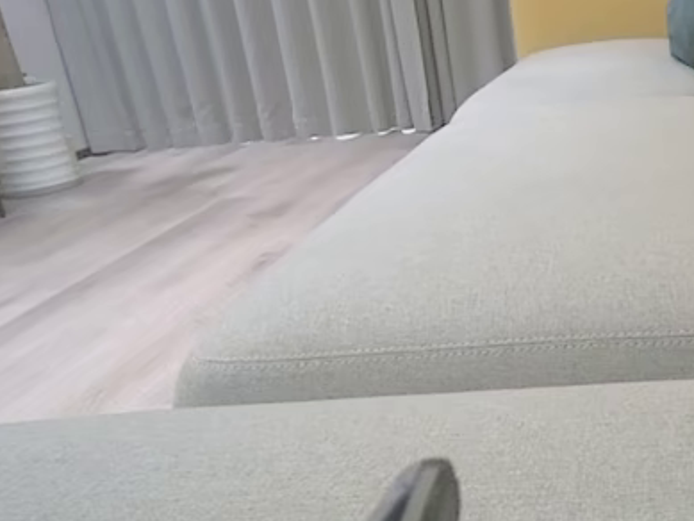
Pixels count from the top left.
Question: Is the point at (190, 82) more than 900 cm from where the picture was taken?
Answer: nope

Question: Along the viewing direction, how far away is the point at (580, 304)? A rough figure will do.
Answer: Roughly 67 cm from the viewpoint.

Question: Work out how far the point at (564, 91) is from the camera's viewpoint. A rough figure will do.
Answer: That's 177 cm.

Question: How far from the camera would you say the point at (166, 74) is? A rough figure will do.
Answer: The camera is 428 cm from the point at (166, 74).

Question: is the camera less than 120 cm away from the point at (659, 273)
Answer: yep

